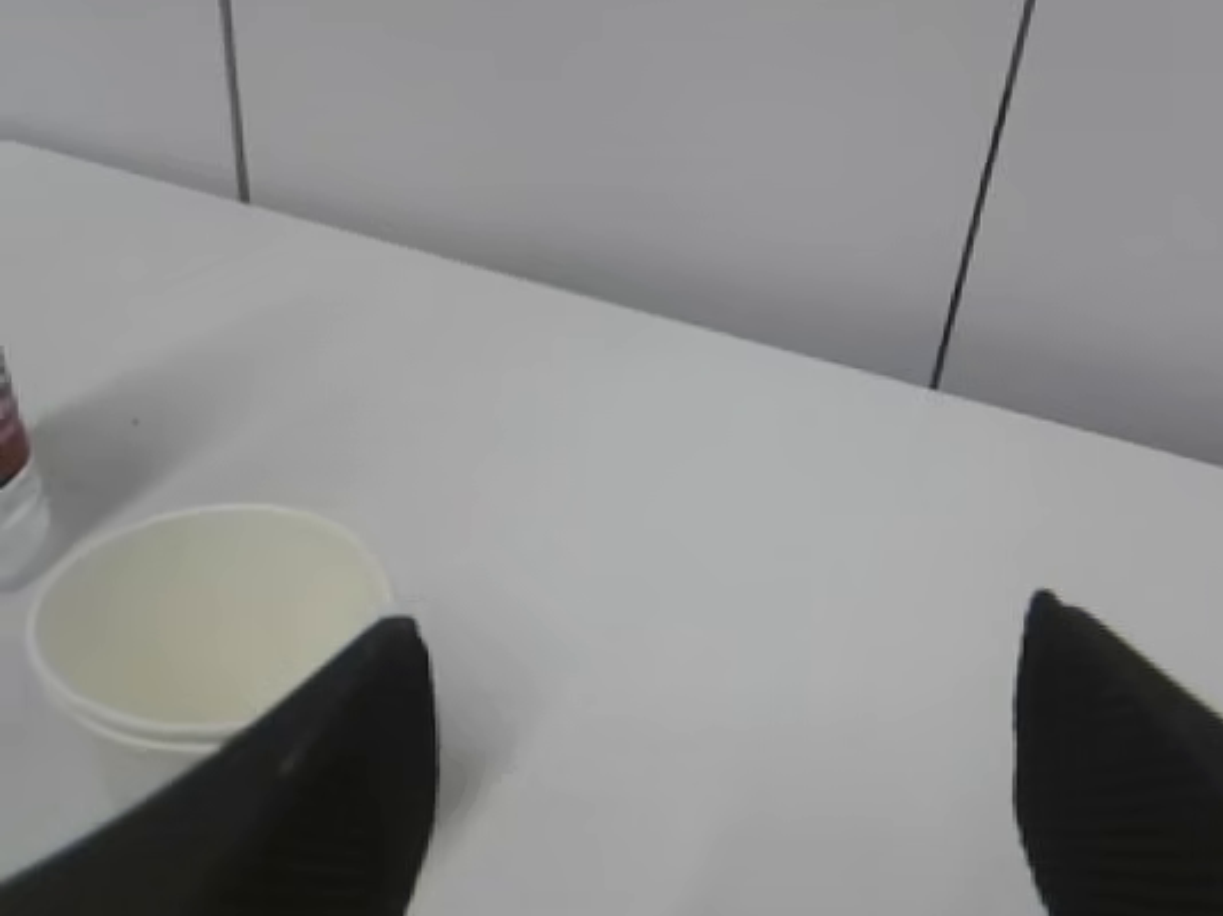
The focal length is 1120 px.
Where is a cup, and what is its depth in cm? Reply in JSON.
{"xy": [175, 628], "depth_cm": 26.8}
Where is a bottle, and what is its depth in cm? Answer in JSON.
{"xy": [24, 498], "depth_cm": 34.8}
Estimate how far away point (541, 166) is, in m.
0.587
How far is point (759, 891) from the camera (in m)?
0.297
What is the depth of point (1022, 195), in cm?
52.6
